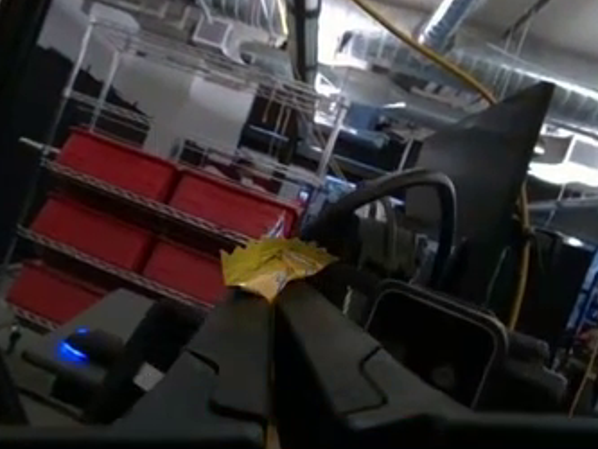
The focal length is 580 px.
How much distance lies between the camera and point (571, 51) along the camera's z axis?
4.54 m

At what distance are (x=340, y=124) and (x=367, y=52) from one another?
2.394 ft

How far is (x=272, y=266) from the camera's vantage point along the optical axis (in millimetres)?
101

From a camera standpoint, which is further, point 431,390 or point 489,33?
point 489,33

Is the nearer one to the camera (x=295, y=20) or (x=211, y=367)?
(x=211, y=367)

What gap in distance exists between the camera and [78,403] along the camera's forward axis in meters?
0.81

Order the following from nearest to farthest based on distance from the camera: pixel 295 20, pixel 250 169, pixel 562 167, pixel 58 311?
pixel 58 311
pixel 295 20
pixel 250 169
pixel 562 167

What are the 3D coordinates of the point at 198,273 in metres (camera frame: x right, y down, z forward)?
(-0.440, 0.213, 2.500)

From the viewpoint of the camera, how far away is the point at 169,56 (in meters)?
4.96

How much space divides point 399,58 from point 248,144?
1.46 meters

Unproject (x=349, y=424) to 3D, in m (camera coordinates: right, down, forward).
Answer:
(0.005, 0.020, 0.061)

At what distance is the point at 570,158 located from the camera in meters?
5.39

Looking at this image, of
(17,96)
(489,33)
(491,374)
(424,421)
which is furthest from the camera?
(489,33)

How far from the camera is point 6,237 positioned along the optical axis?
2.75 meters

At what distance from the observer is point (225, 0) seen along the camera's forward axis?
4558 mm

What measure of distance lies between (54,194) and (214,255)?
0.81m

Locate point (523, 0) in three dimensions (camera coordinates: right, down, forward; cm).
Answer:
(145.9, -148.9, 411.2)

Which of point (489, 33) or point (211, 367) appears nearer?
point (211, 367)

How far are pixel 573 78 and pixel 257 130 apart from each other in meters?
2.42

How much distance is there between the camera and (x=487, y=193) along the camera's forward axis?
2.948ft

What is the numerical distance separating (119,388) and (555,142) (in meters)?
5.68

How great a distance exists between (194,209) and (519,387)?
2386 millimetres

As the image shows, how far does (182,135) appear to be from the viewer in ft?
16.53
